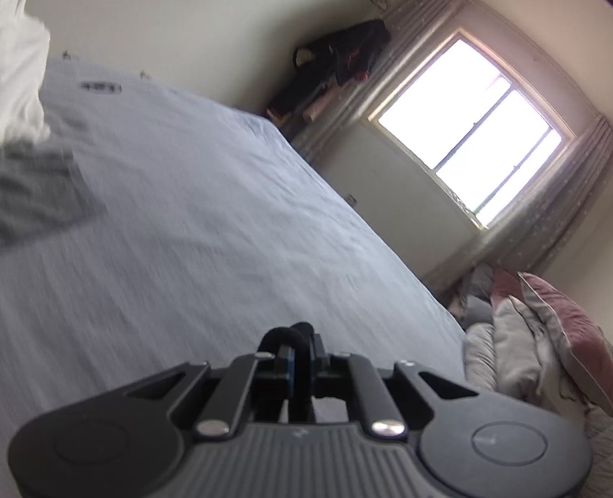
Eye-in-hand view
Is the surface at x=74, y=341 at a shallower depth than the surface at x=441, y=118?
Yep.
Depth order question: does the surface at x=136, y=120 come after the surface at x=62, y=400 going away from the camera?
Yep.
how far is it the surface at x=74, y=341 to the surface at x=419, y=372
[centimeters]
24.9
